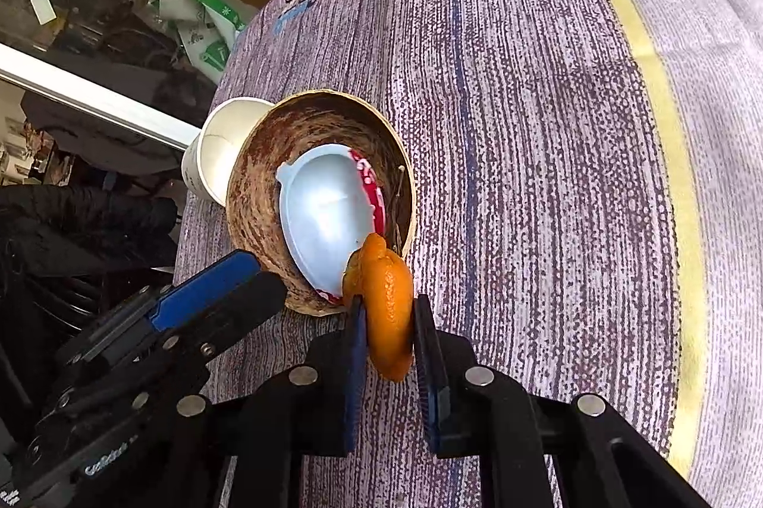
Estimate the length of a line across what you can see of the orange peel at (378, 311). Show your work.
Actual size ≈ 4.7 cm
Endpoints: (378, 234), (378, 373)
Apparent size = 373 - 234 = 139 px
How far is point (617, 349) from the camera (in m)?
0.101
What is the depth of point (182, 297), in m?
0.141
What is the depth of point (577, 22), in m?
0.135
